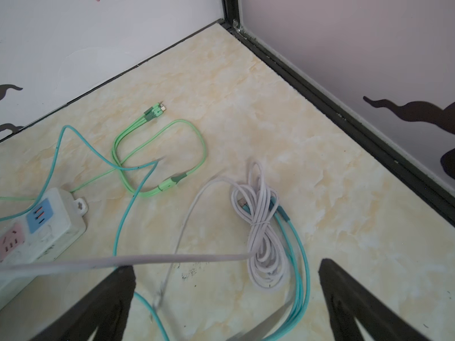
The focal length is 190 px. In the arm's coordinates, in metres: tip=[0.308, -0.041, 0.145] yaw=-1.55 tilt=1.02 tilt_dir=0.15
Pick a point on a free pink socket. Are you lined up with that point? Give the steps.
Free pink socket: pixel (12, 238)
Going straight down, the gripper lands at: (250, 278)
Error right in the picture ≈ -0.305 m
Error up in the picture ≈ 0.046 m
Picture right, in the arm's axes = (cos(yaw), sin(yaw)) = (cos(-1.55), sin(-1.55)) = (0.021, -1.000)
Picture up, in the arm's axes = (-sin(yaw), cos(yaw)) = (1.000, 0.021)
Move = error right · picture right + error up · picture up = -0.305 · (0.021, -1.000) + 0.046 · (1.000, 0.021) = (0.040, 0.306) m
Goal = tip + move = (0.308, -0.041) + (0.040, 0.306) = (0.348, 0.265) m
Distance to move = √(0.040² + 0.306²) = 0.309 m
Lined up (within 0.02 m)? 0.309 ≥ 0.02, so no
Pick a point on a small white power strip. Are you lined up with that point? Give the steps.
Small white power strip: pixel (39, 235)
Going straight down, the gripper lands at: (250, 278)
Error right in the picture ≈ -0.262 m
Error up in the picture ≈ 0.048 m
Picture right, in the arm's axes = (cos(yaw), sin(yaw)) = (cos(-1.55), sin(-1.55)) = (0.021, -1.000)
Picture up, in the arm's axes = (-sin(yaw), cos(yaw)) = (1.000, 0.021)
Move = error right · picture right + error up · picture up = -0.262 · (0.021, -1.000) + 0.048 · (1.000, 0.021) = (0.042, 0.263) m
Goal = tip + move = (0.308, -0.041) + (0.042, 0.263) = (0.350, 0.222) m
Distance to move = √(0.042² + 0.263²) = 0.266 m
Lined up (within 0.02 m)? 0.266 ≥ 0.02, so no
